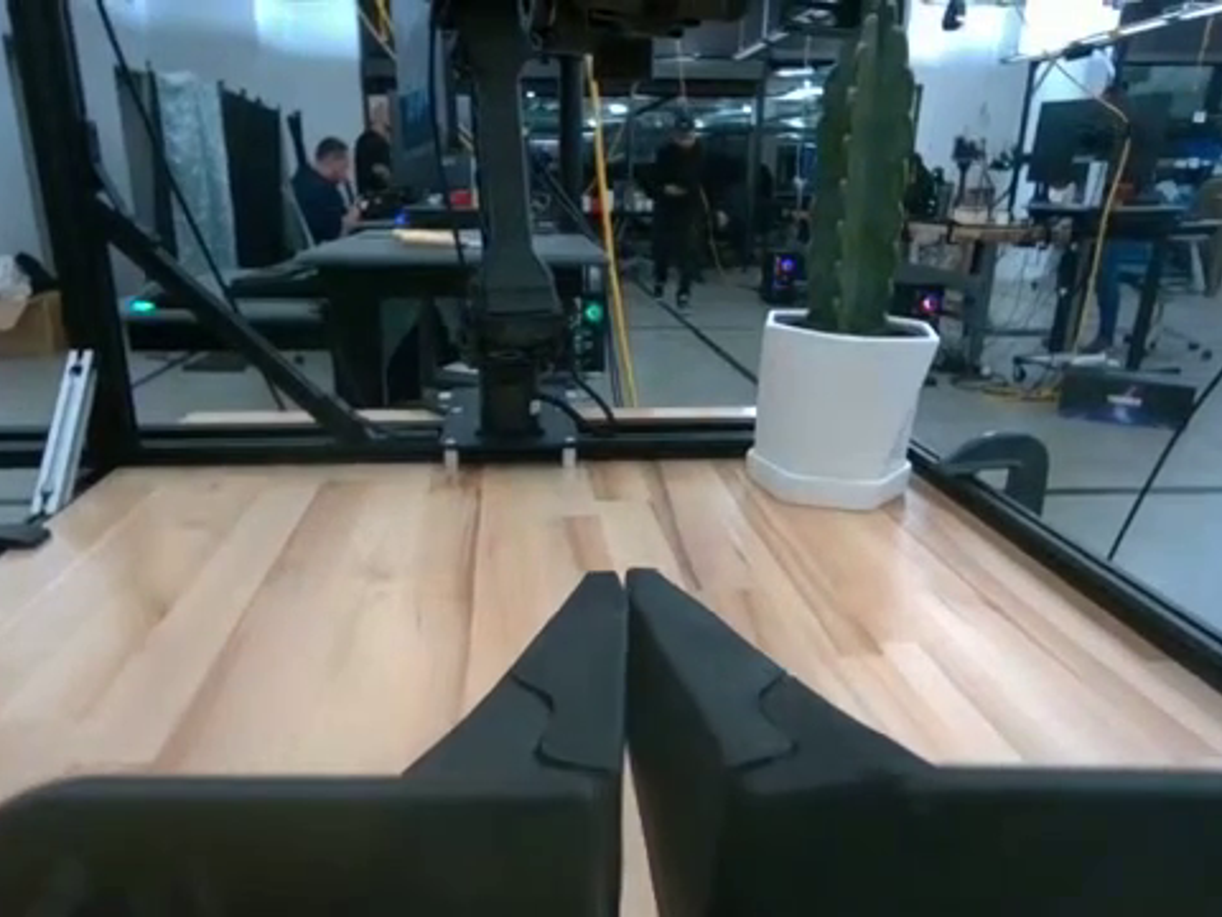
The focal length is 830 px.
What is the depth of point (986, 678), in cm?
43.3
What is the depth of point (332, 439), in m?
0.770
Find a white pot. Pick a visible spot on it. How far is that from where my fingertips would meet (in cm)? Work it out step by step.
Where the fingertips would meet: pixel (626, 603), depth ~ 10.9 cm
White pot: pixel (838, 390), depth ~ 62.3 cm
Forward = object depth - fingertip depth = 62.3 - 10.9 = 51.4 cm
Right of the fingertips ~ 21.1 cm
Down from the fingertips ~ -7.3 cm
Total distance = sqrt(forward**2 + right**2 + down**2) = sqrt(51.4**2 + 21.1**2 + (-7.3)**2) = 56.0 cm
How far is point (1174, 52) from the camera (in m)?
4.957
